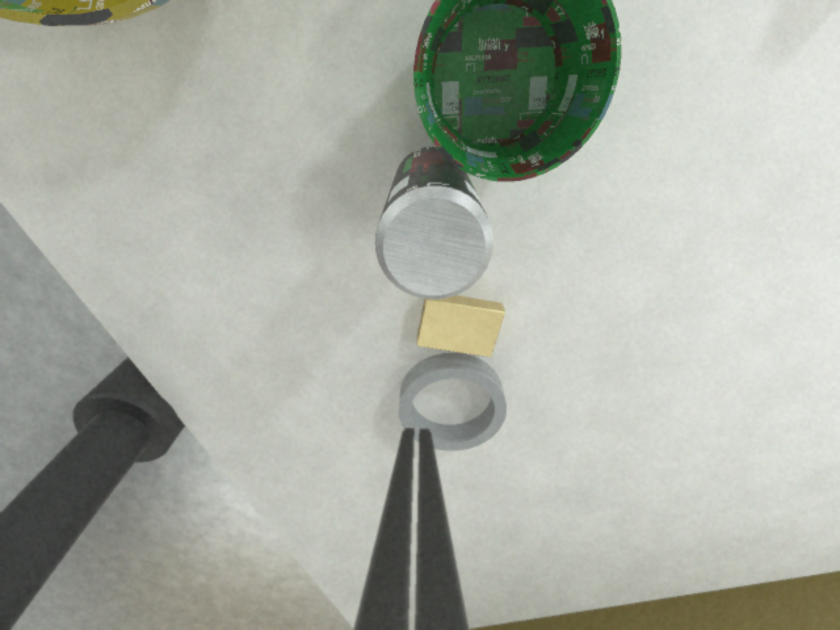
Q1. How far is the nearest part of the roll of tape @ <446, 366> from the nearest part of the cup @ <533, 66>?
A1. 17 cm.

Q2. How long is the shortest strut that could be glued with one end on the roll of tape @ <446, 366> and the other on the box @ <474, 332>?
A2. 1 cm.

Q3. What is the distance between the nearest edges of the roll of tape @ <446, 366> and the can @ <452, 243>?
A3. 12 cm.

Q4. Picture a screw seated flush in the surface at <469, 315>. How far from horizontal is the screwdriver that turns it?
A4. 90°.

